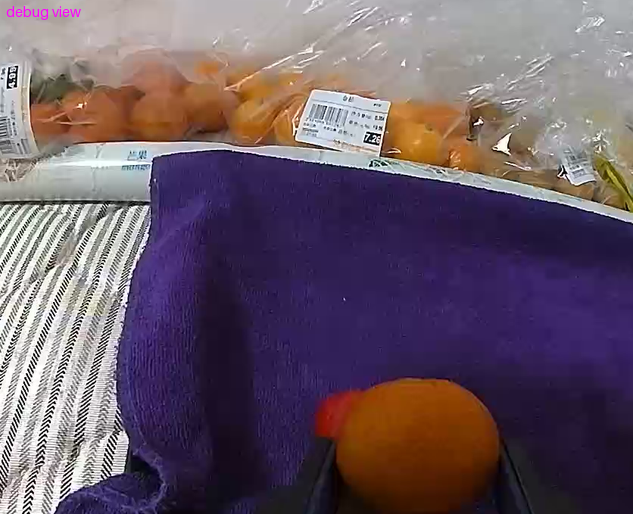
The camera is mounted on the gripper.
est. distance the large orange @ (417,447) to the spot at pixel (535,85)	0.283 m.
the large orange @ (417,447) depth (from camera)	0.094 m.
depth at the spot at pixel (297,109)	0.289 m.
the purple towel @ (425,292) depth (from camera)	0.208 m.
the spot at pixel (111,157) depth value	0.235 m.
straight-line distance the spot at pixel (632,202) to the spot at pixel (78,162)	0.337 m.
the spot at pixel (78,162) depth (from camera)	0.234 m.
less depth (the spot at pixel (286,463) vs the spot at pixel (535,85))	The spot at pixel (286,463).
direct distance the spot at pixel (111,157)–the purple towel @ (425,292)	0.181 m.
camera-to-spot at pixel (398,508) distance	0.093 m.
